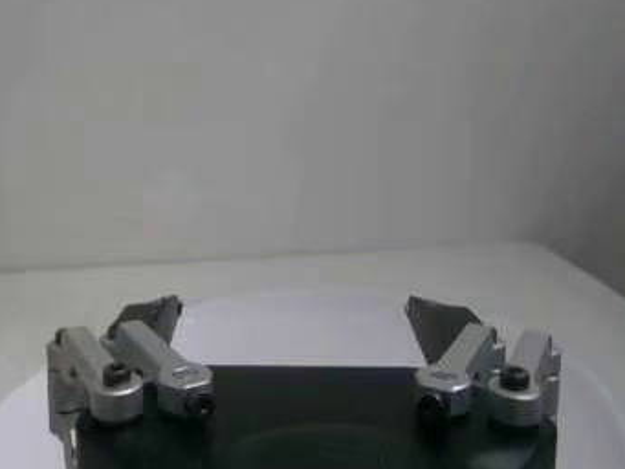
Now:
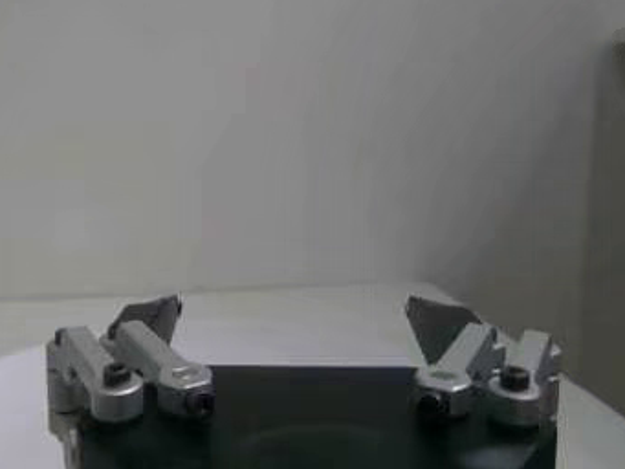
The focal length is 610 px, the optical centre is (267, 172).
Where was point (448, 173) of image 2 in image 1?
[557, 125]
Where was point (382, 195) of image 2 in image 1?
[484, 151]
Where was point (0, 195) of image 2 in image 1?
[97, 165]
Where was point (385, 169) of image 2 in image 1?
[488, 123]
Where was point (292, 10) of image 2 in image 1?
out of view
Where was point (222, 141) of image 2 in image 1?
[314, 102]
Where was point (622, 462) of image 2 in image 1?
out of view
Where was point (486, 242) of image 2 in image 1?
[601, 198]
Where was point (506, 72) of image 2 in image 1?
out of view
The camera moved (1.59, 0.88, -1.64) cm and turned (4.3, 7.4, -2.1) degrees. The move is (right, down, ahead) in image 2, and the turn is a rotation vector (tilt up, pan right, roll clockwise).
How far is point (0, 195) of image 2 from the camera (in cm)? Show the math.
Match in image 1: (97, 165)
Lens distortion: small
Without the rotation = (97, 165) rotated by (-4.3, -7.4, 2.1) degrees = (8, 204)
Parallax in y = 204 - 195 = 9 px, too small to triangulate
Estimated depth: about 66.0 cm
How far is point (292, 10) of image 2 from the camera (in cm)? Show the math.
Match in image 1: out of view, so can't triangulate
Estimated depth: about 65.6 cm
